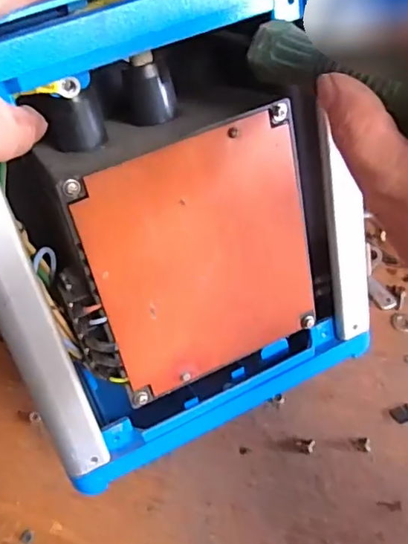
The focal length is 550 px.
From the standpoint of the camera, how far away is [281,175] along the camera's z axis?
0.311m

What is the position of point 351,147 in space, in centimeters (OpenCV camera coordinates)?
(5.3, -4.6, 20.5)

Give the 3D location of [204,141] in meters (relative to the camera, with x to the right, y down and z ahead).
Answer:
(-0.001, -0.068, 0.281)

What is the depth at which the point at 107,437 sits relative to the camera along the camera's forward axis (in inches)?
13.00

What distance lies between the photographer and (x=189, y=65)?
34.9 cm

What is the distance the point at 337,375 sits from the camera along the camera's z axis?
0.440m

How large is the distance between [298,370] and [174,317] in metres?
0.106

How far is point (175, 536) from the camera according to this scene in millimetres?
370

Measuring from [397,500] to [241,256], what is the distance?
0.202 m

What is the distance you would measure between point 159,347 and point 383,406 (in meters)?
0.193

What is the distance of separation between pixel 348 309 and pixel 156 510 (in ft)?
0.611

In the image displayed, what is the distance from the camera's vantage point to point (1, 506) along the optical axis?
38.0 cm

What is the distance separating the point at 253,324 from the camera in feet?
1.154

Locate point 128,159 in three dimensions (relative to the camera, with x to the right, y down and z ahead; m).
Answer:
(-0.038, -0.056, 0.268)

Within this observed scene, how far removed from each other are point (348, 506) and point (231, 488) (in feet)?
0.253

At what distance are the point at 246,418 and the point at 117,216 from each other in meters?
0.207

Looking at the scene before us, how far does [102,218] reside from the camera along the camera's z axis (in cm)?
27.4

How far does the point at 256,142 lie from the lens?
0.963 feet
